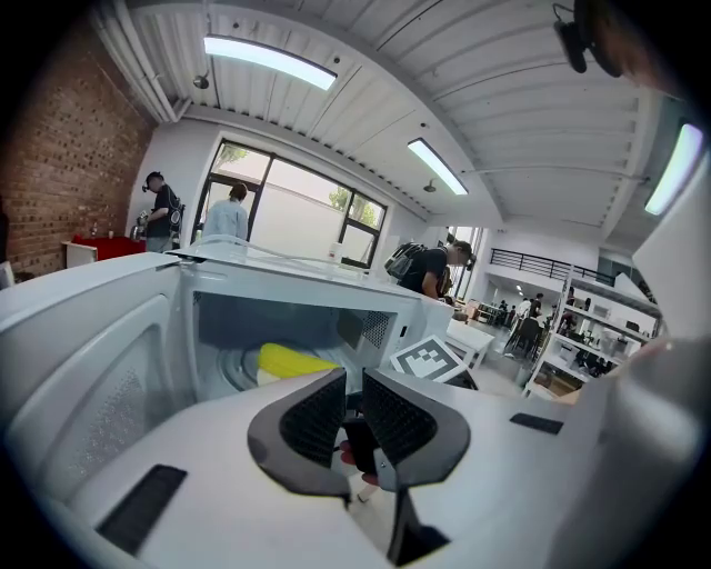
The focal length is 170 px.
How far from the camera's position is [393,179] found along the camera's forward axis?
116.35 inches

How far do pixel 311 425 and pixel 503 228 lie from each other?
4.032 metres

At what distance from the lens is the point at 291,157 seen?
7.893ft

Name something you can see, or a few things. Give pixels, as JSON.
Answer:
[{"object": "corn", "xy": [294, 359]}]

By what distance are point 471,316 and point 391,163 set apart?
5910 millimetres

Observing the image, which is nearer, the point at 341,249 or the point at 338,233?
the point at 341,249

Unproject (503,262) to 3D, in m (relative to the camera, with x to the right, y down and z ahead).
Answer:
(5.344, -0.817, 4.874)

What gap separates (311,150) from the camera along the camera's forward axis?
90.45 inches

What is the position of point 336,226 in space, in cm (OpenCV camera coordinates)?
(-39.0, -119.3, 325.1)

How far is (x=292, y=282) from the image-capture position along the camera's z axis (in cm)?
17.3

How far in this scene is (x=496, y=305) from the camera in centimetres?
563.1

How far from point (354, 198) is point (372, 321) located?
3496 mm

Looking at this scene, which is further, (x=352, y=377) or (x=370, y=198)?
(x=370, y=198)

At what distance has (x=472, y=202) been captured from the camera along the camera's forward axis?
8.853ft

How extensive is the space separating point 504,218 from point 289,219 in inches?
160.26

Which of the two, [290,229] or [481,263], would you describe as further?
[481,263]

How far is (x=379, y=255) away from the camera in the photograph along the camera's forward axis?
3.734m

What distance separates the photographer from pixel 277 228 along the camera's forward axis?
273.4 cm
